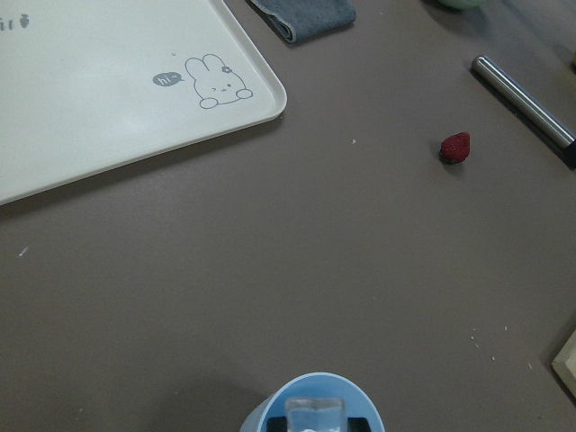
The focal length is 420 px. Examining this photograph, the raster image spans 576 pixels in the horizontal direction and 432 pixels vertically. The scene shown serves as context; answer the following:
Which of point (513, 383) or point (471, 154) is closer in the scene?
point (513, 383)

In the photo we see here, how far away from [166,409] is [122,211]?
14.9 centimetres

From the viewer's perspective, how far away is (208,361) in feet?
0.98

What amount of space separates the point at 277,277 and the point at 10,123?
24.3 centimetres

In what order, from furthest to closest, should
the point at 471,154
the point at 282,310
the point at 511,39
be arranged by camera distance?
the point at 511,39 → the point at 471,154 → the point at 282,310

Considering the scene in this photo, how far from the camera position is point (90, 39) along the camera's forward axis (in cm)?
38.8

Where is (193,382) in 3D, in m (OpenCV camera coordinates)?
(-0.065, 0.113, 0.289)

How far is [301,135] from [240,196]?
0.10 metres

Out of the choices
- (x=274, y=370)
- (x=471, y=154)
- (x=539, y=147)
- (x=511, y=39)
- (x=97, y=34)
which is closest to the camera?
(x=274, y=370)

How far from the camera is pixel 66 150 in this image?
33.1cm

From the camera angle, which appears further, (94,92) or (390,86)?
(390,86)

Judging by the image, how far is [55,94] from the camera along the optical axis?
35.0 centimetres

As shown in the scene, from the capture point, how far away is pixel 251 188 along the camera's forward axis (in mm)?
376

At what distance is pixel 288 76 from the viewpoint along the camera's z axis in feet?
1.50

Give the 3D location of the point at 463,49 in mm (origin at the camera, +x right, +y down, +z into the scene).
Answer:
(255, -247, 610)

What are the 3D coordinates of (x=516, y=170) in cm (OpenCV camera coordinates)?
(28.4, -6.0, 52.1)

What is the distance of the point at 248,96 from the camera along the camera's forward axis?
42.2cm

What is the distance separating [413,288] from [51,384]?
0.969 feet

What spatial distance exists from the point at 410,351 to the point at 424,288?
63mm

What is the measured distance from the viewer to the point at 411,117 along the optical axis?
0.50m

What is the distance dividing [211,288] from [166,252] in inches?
1.77

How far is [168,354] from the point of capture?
0.956 feet

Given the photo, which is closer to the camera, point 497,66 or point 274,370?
point 274,370
